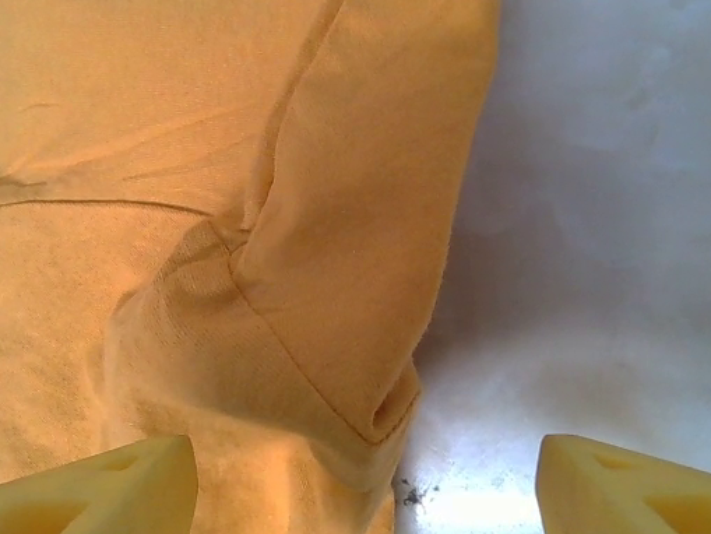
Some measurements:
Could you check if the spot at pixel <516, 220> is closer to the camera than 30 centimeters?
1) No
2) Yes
2) Yes
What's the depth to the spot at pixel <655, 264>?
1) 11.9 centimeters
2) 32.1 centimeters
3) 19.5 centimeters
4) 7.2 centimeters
1) 11.9 centimeters
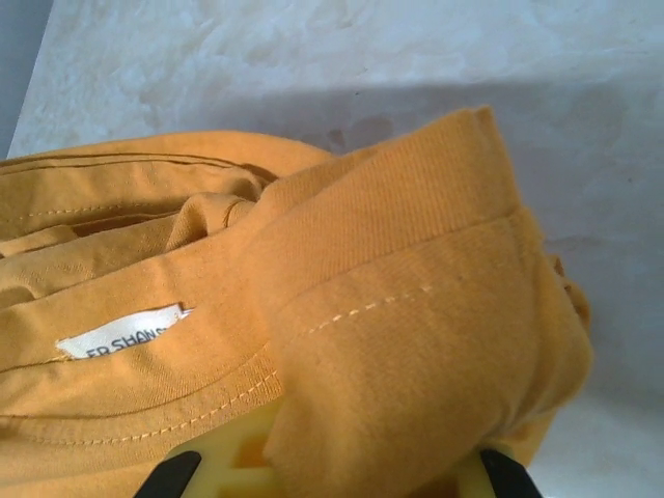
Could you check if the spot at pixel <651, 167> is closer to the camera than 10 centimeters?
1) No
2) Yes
1) No
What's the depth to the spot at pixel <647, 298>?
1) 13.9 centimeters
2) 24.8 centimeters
1) 13.9 centimeters
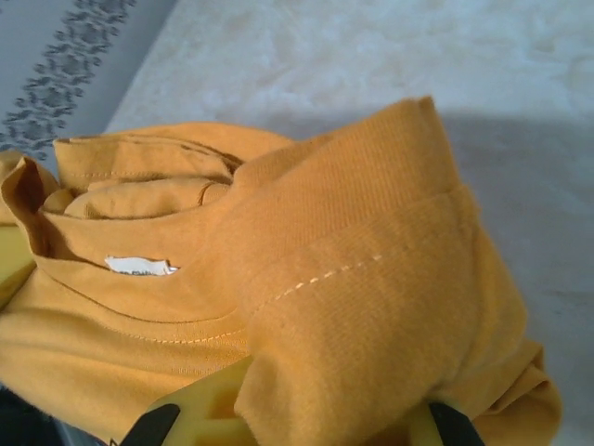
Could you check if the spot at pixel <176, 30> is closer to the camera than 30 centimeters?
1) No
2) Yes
1) No
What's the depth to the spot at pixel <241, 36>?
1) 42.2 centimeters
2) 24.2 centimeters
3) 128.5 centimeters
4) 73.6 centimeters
1) 42.2 centimeters
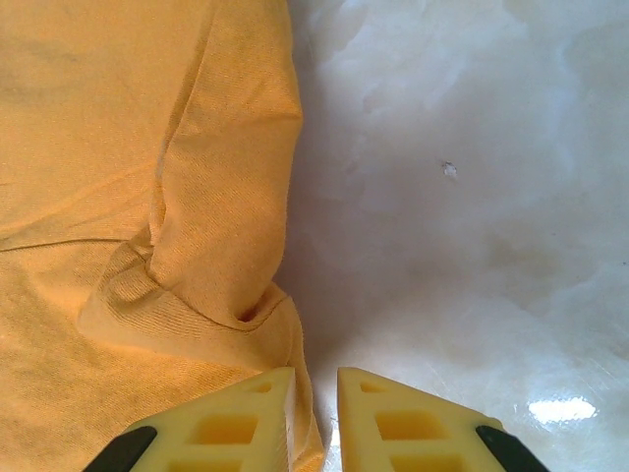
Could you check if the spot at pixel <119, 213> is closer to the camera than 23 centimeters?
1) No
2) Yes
2) Yes
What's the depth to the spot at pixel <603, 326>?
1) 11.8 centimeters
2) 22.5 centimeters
1) 11.8 centimeters
